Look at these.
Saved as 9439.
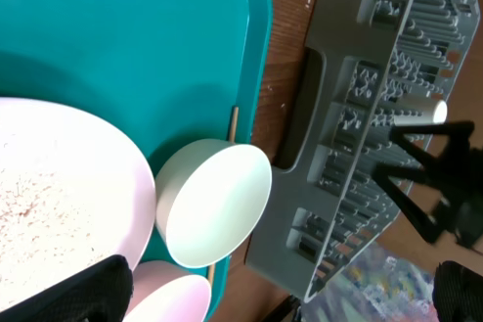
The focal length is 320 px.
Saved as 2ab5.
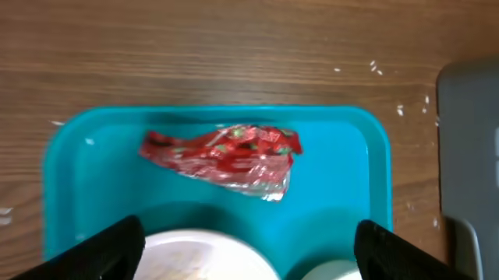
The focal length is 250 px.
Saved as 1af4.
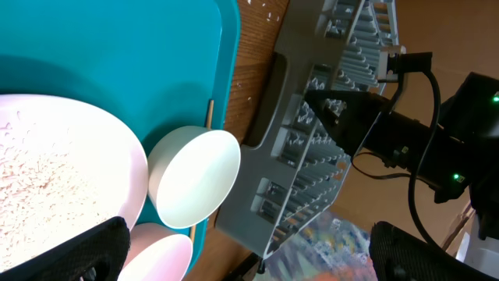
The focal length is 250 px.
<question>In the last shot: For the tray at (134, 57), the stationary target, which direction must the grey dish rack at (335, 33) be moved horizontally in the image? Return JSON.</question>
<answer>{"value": "left"}</answer>
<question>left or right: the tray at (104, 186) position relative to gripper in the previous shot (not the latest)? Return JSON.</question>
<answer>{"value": "left"}</answer>
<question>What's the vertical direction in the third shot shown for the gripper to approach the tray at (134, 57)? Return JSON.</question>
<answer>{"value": "up"}</answer>
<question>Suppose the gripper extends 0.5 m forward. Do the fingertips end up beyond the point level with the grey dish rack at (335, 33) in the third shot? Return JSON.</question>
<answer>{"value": true}</answer>
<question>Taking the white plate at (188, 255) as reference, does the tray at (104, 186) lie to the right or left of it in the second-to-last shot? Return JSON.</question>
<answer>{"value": "left"}</answer>
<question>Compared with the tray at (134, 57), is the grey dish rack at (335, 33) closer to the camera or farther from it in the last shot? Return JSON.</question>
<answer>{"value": "farther"}</answer>
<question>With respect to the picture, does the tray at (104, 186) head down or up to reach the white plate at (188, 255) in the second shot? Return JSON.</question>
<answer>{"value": "down"}</answer>
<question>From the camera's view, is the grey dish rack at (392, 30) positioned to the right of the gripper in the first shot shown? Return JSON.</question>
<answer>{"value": true}</answer>
